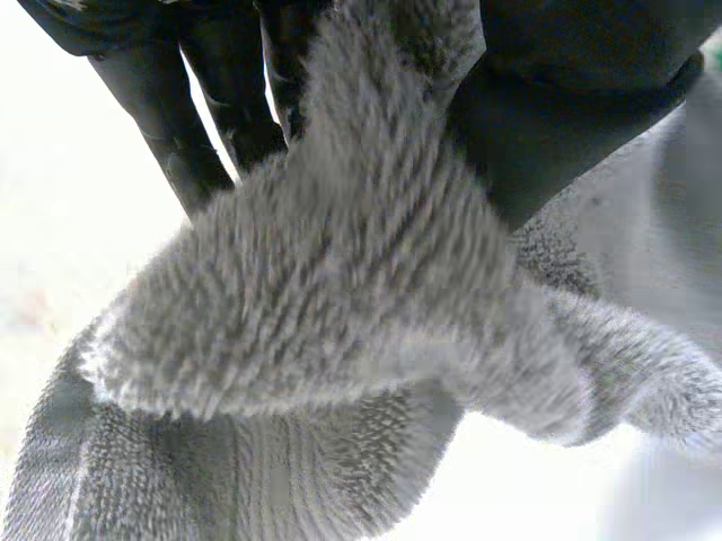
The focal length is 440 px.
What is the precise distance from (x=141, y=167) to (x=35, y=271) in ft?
0.618

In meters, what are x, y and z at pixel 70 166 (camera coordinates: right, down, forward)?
(-0.386, -0.144, 0.582)

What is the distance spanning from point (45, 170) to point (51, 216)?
0.062m

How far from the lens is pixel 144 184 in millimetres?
611

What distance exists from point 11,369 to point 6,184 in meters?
0.231

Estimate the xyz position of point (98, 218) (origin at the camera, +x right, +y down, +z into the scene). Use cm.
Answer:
(-35.1, -7.5, 58.6)

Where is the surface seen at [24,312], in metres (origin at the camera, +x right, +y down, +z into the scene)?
(-0.418, 0.048, 0.543)

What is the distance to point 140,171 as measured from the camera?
61.1cm

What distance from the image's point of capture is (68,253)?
56.8cm

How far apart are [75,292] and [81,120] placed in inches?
9.18

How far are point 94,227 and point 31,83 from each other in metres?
0.204

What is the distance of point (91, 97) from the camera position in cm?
59.7

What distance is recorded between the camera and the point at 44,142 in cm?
57.5

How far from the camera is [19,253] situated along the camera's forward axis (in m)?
0.549

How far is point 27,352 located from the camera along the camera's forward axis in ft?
1.765

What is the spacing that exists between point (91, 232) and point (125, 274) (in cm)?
6.9

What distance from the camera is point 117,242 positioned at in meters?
0.591

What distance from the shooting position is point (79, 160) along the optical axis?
1.923ft
